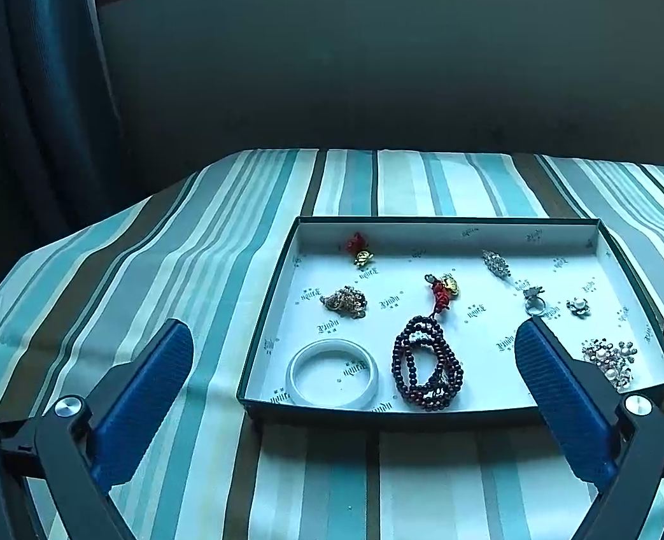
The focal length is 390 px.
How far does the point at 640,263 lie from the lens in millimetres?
338

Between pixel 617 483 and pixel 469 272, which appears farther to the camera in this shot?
pixel 469 272

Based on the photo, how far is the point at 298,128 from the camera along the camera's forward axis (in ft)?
2.678

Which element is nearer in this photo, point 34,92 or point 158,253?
point 158,253

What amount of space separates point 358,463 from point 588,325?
0.229 m

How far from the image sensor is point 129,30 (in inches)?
26.66

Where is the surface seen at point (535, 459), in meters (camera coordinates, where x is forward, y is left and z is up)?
(0.223, -0.136, -0.137)

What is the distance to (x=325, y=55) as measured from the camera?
2.302 ft

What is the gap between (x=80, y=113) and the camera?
637mm

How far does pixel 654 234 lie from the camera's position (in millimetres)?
367

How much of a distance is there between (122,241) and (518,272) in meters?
0.488

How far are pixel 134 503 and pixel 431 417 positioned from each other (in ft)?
0.708

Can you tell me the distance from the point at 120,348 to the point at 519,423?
1.108 ft

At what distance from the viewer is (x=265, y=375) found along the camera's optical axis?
11.74 inches

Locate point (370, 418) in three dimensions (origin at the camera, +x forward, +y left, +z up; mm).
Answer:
(239, -23, -96)

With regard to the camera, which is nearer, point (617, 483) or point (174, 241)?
point (617, 483)

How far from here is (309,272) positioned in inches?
15.15

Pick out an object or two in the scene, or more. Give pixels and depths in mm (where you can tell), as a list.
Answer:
- pearl cluster brooch (612, 360): 249 mm
- shallow white-lined tray (386, 419): 239 mm
- white bangle (332, 346)
- striped tablecloth (354, 503): 221 mm
- gold brooch (345, 302): 340 mm
